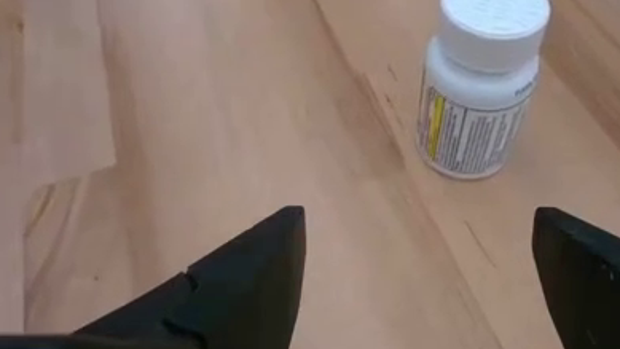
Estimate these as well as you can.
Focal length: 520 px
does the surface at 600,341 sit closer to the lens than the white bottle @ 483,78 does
yes

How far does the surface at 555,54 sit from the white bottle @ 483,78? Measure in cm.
Roughly 12.9 cm in a straight line.

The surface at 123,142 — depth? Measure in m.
Estimated at 0.291 m.

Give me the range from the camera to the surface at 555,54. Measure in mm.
I'd estimate 297 mm.

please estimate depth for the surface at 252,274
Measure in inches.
Approximately 3.0 in.

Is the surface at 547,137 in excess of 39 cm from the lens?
no

